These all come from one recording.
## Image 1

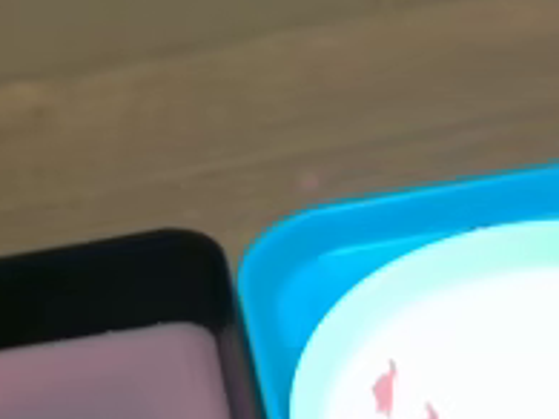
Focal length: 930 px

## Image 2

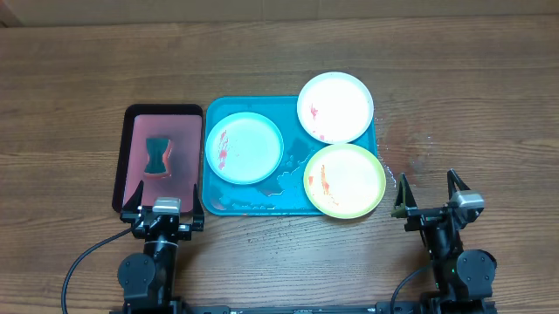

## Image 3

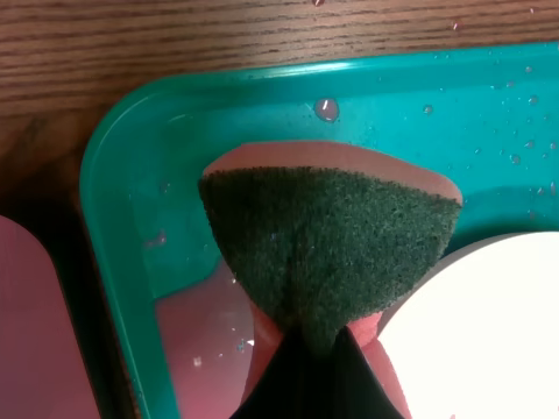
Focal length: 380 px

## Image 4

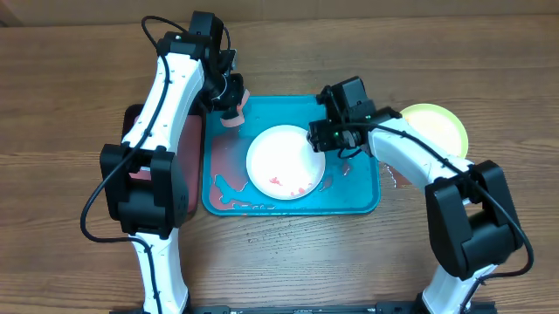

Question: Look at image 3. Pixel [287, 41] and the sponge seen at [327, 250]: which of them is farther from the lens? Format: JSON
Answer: {"value": "pixel [287, 41]"}

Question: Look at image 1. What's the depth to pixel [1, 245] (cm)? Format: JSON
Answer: {"value_cm": 44.3}

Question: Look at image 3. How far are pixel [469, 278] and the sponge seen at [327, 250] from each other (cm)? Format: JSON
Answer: {"value_cm": 15.7}

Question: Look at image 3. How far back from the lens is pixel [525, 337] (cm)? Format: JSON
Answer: {"value_cm": 21.7}

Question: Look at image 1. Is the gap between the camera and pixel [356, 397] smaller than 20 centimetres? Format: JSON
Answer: {"value": false}

